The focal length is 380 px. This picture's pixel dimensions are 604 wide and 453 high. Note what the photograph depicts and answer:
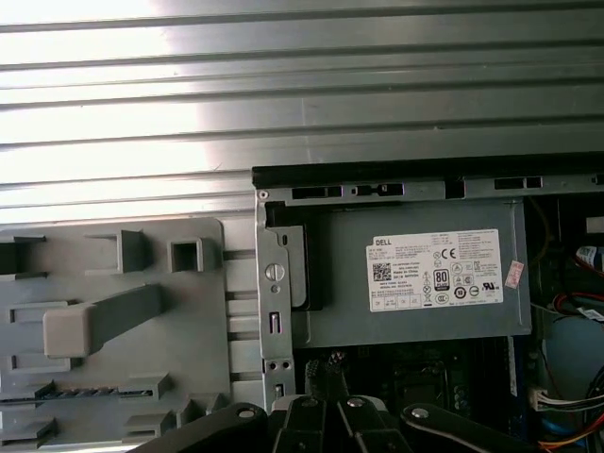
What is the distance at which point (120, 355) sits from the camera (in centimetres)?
35.7

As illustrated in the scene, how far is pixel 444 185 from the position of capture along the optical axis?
20.5 cm

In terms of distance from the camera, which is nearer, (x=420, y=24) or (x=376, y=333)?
(x=376, y=333)

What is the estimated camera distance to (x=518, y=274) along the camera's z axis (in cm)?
21.3

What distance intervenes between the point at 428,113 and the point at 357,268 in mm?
235

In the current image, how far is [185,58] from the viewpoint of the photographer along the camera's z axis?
373 mm

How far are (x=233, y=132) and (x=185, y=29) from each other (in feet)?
0.38

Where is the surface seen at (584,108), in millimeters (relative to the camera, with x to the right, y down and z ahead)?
(289, -126, 376)

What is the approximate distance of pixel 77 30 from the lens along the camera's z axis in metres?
0.37

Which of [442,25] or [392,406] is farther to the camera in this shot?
[442,25]

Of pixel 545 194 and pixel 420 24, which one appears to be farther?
pixel 420 24

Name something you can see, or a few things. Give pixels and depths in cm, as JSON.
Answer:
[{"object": "power supply", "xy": [425, 283], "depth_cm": 21.2}]

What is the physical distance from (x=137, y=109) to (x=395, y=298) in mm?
313

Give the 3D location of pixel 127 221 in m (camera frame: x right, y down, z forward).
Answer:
(-0.171, -0.010, 0.369)

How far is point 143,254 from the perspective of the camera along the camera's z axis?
36.2 centimetres

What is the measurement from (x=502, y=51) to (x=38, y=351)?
21.45 inches

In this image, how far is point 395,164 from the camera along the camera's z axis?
0.20m

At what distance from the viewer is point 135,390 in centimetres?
33.4
